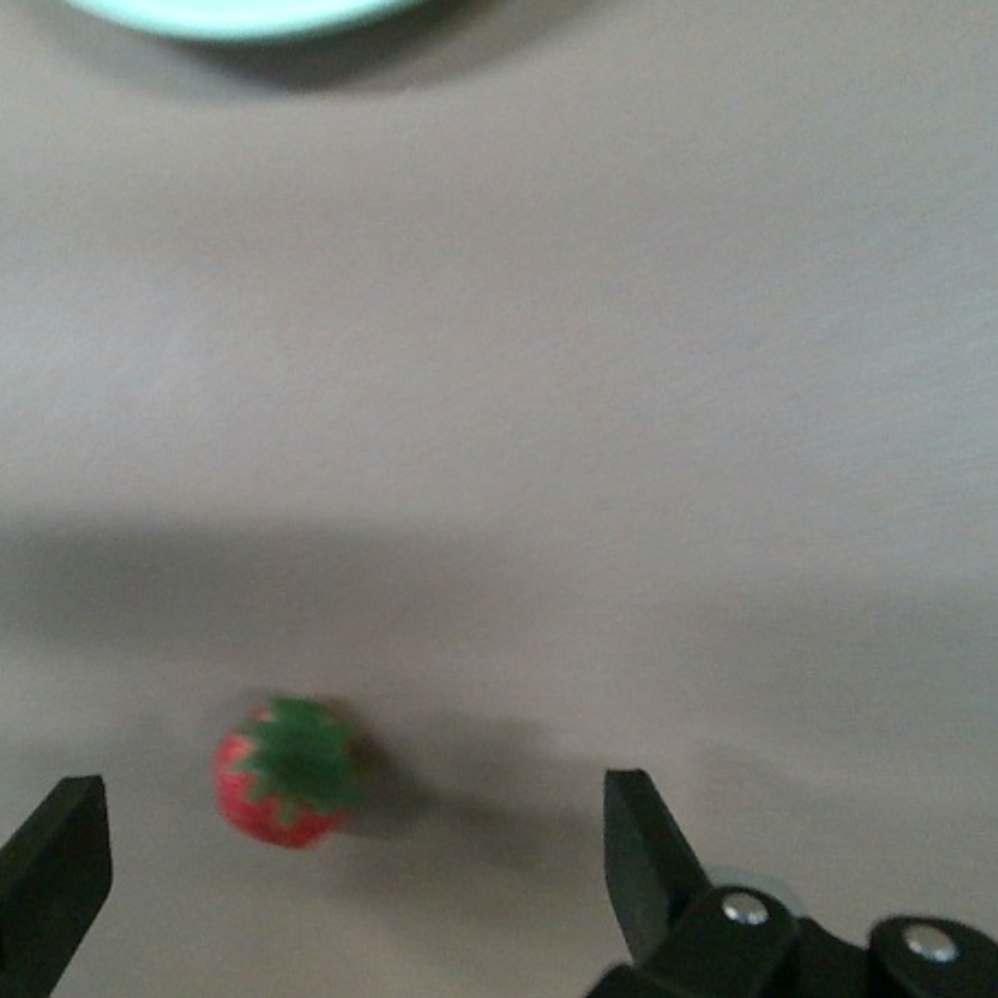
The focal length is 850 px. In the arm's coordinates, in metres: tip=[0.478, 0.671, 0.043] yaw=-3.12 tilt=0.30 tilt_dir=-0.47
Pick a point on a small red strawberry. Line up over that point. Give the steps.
Small red strawberry: pixel (284, 768)
Spot straight below the gripper: (408, 732)
Error right in the image: about -0.024 m
Error up in the image: about -0.005 m
Image right, in the arm's axes = (cos(yaw), sin(yaw)) = (cos(-3.12), sin(-3.12)) = (-1.000, -0.022)
Image up, in the arm's axes = (-sin(yaw), cos(yaw)) = (0.022, -1.000)
Move = error right * image right + error up * image up = -0.024 * (-1.000, -0.022) + (-0.005) * (0.022, -1.000) = (0.024, 0.006) m
New position = tip + move = (0.478, 0.671) + (0.024, 0.006) = (0.502, 0.677) m
Length of the move = sqrt(0.024^2 + 0.006^2) = 0.025 m
Already lined up (within 0.02 m)? 0.025 >= 0.02, so no
